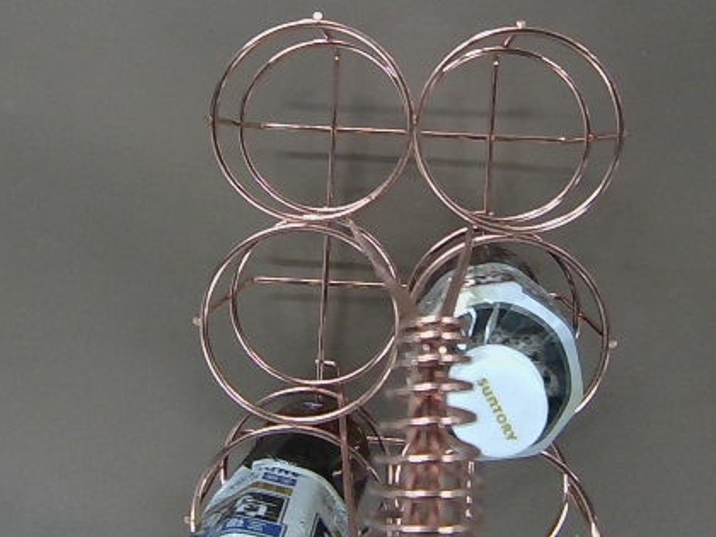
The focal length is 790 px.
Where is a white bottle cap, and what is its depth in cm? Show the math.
Location: (507, 399)
Edge pixels: (462, 407), (544, 391)
Apparent size = √((544 − 462)² + (407 − 391)²) = 84 px
Actual size ≈ 2.8 cm
Distance from the camera = focal length × actual size ÷ apparent size = 790 × 2.8 ÷ 84 = 26.3 cm
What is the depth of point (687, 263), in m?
0.43
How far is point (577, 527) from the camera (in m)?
0.43
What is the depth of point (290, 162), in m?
0.46
